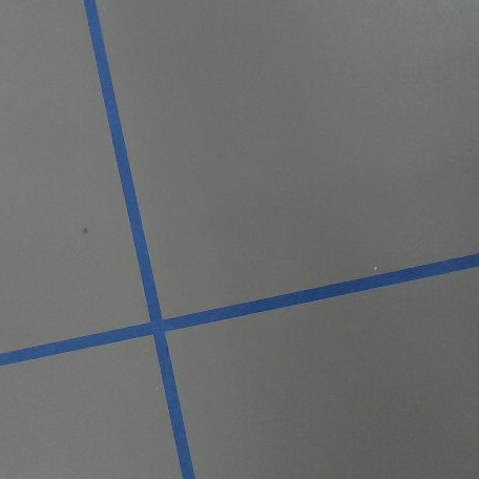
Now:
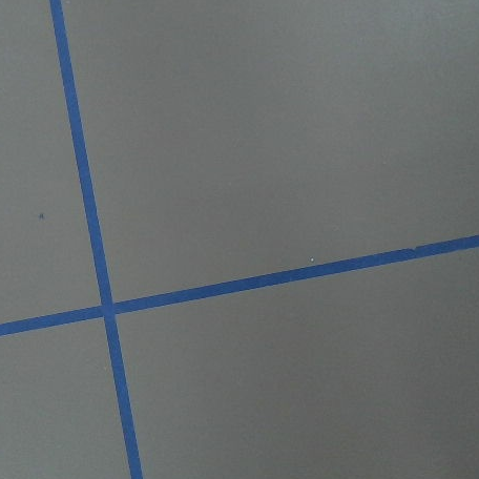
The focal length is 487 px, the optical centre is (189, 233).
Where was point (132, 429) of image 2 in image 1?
[188, 452]
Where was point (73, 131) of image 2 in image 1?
[114, 141]
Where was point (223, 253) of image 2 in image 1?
[277, 264]
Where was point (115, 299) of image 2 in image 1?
[164, 316]
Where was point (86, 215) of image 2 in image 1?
[132, 228]
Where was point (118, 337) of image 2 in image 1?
[169, 356]
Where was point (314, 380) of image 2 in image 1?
[382, 398]
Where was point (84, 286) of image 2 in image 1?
[132, 302]
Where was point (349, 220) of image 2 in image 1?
[414, 224]
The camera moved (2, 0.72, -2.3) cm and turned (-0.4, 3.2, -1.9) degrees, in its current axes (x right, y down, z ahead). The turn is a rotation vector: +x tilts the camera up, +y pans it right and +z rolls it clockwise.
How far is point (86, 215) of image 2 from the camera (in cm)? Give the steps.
In image 1: (132, 228)
Lens distortion: small
Without the rotation = (132, 228) rotated by (0.4, -3.2, 1.9) degrees = (104, 222)
Parallax in x = 104 - 86 = 18 px
Pixels from centre = 104 - 189 = -85 px
Depth = (focal length * move right - pixels from centre * move ahead) / parallax = (487 * 2 - (-85) * (-2.3)) / 18 = (974 - 195.5) / 18 = 778.5 / 18 = 43.2 cm
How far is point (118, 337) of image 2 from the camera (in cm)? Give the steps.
In image 1: (169, 356)
Lens distortion: small
Without the rotation = (169, 356) rotated by (0.4, -3.2, 1.9) degrees = (138, 352)
Parallax in x = 138 - 118 = 20 px
Pixels from centre = 138 - 189 = -51 px
Depth = (focal length * move right - pixels from centre * move ahead) / parallax = (487 * 2 - (-51) * (-2.3)) / 20 = (974 - 117.3) / 20 = 856.7 / 20 = 42.8 cm
